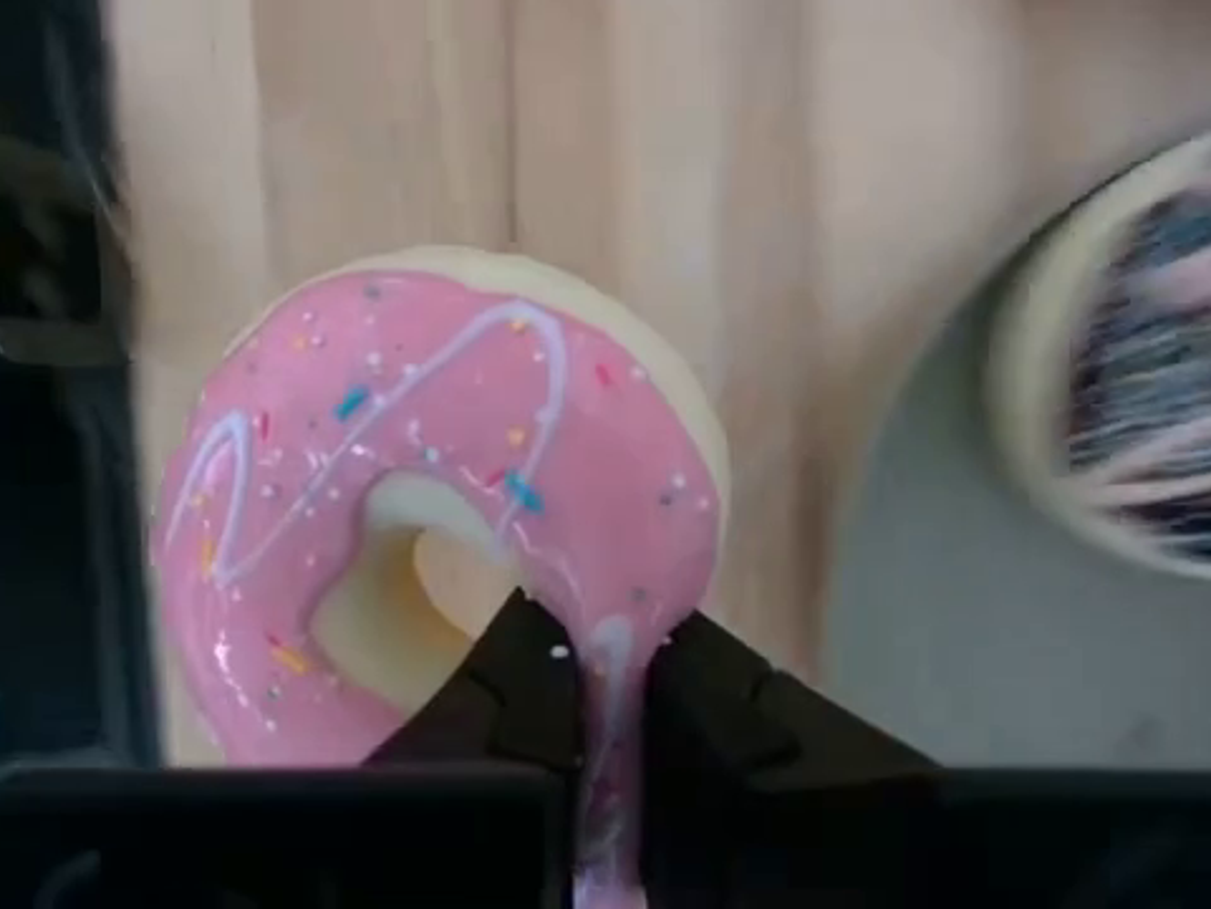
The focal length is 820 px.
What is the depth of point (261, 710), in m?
0.102
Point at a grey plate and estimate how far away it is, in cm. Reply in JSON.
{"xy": [1023, 652], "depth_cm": 17.0}
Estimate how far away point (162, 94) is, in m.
0.214
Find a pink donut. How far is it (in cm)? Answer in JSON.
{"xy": [445, 374], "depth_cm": 9.0}
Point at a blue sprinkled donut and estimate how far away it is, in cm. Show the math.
Position in the image: (1151, 443)
Opposite edges: (1150, 160), (1150, 564)
Size in pixels = 564 - 160 = 404 px
Real size: about 6.9 cm
Depth = focal length * real size / size in pixels = 820 * 6.9 / 404 = 14.0 cm
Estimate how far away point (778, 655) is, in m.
0.190
